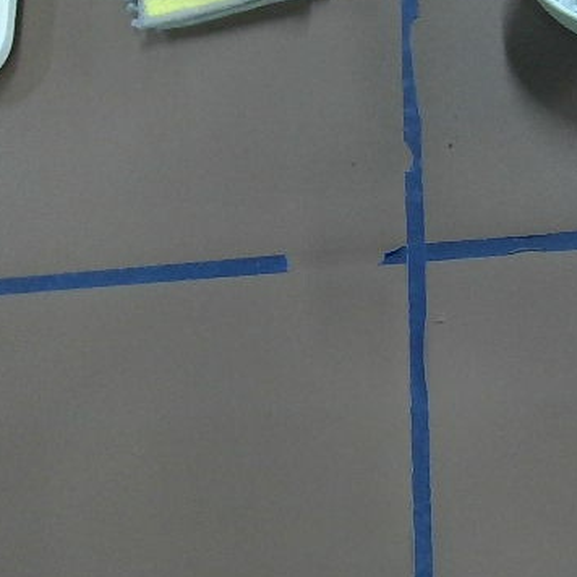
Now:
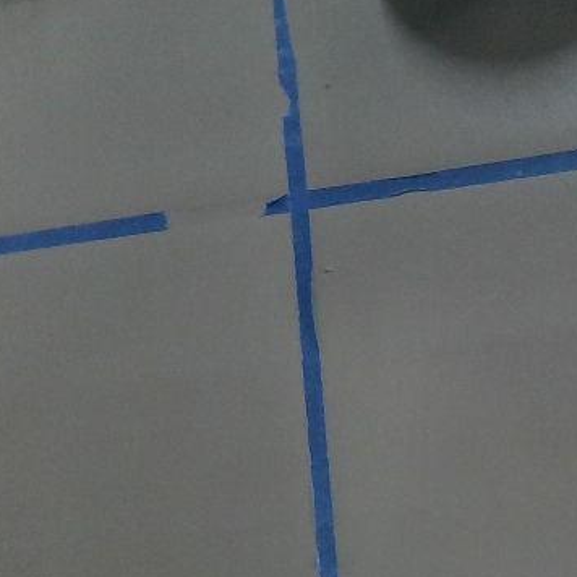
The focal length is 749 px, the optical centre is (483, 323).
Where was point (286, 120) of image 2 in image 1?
[408, 175]
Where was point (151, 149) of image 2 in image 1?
[277, 195]
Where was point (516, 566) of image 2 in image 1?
out of view
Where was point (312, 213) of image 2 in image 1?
[428, 265]
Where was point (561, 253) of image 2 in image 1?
out of view
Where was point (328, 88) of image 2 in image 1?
[450, 147]
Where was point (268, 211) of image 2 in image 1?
[386, 260]
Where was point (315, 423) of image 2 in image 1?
[419, 469]
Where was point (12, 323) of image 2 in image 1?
[131, 352]
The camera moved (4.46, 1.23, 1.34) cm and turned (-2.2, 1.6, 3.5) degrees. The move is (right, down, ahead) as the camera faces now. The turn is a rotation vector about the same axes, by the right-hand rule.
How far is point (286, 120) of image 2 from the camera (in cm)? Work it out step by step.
Same point in image 1: (408, 175)
Lens distortion: small
Without the rotation = (408, 175) rotated by (2.2, -1.6, -3.5) degrees = (376, 150)
Disparity in x = 376 - 286 = 90 px
Pixels from centre = 376 - 483 = -107 px
Depth = (focal length × move right - pixels from centre × move ahead) / disparity = (749 × 4.46 - (-107) × 1.34) / 90 = (3340.54 - (-143.38)) / 90 = 3483.92 / 90 = 38.7 cm
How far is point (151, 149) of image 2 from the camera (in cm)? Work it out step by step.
Same point in image 1: (277, 195)
Lens distortion: small
Without the rotation = (277, 195) rotated by (2.2, -1.6, -3.5) degrees = (244, 178)
Disparity in x = 244 - 151 = 93 px
Pixels from centre = 244 - 483 = -239 px
Depth = (focal length × move right - pixels from centre × move ahead) / disparity = (749 × 4.46 - (-239) × 1.34) / 93 = (3340.54 - (-320.26)) / 93 = 3660.8 / 93 = 39.4 cm
